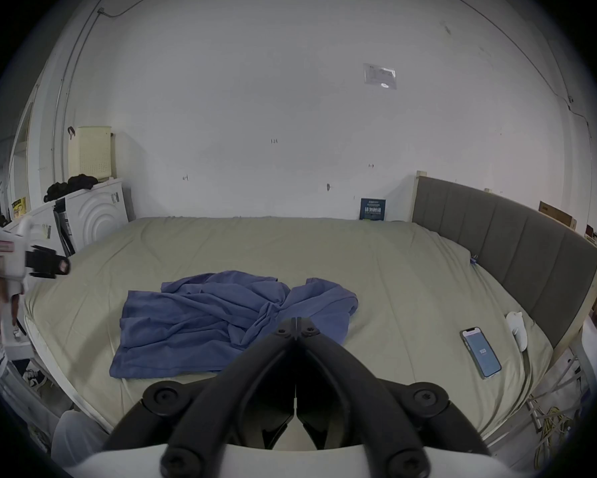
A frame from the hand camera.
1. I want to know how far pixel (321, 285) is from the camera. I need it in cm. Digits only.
44.3
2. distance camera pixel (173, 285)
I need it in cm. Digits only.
45.0
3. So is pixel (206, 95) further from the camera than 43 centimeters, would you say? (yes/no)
yes
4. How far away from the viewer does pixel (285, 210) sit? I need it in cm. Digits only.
122.2
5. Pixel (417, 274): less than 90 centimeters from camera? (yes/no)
yes
